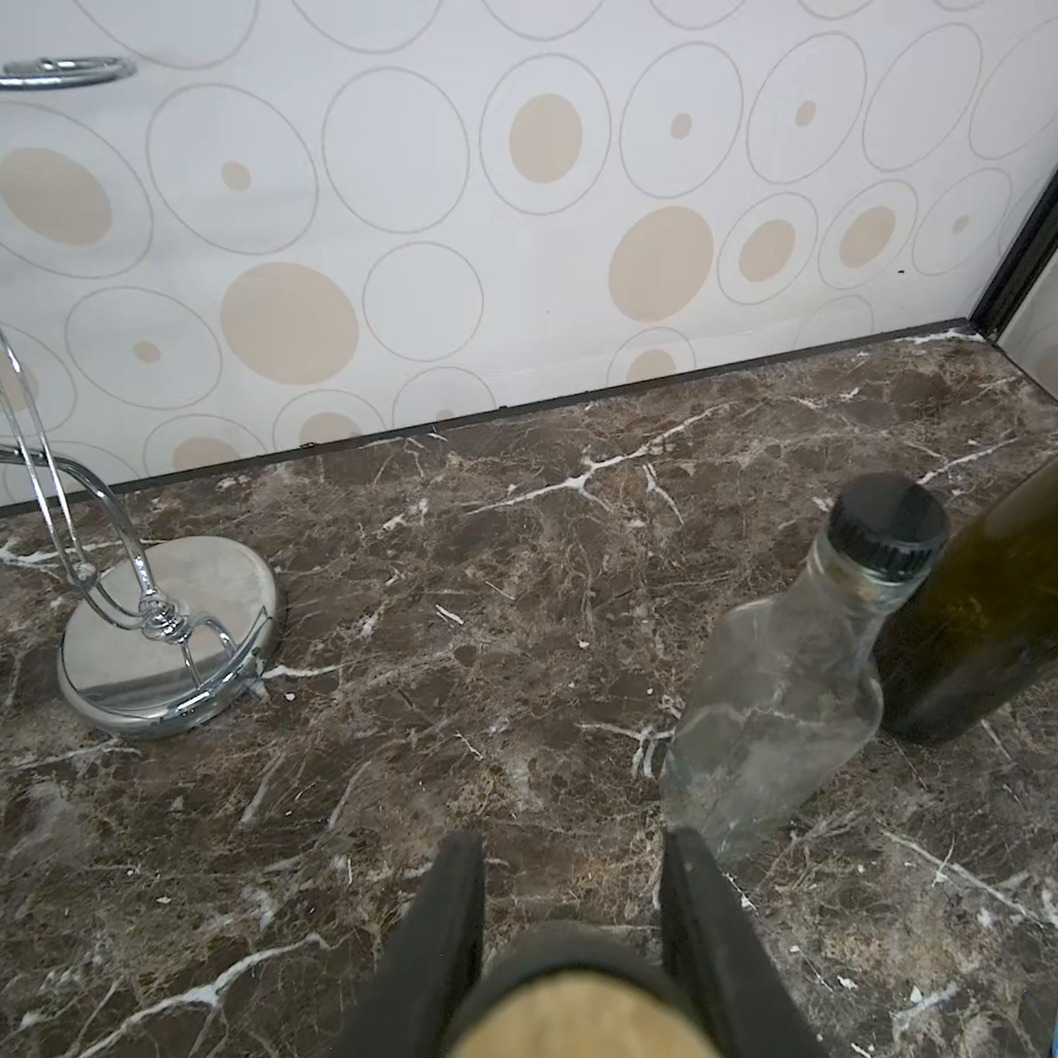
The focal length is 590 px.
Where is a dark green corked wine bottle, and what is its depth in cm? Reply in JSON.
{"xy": [1046, 563], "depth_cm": 27.1}
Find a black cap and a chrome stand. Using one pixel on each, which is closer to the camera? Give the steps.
Black cap: pixel (888, 523), depth ≈ 15.6 cm
Chrome stand: pixel (159, 663), depth ≈ 39.8 cm
Compare the depths: 15.6 < 39.8
Closer: black cap
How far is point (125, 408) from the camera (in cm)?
50.4
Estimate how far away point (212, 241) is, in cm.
43.7
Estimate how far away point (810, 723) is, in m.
0.208
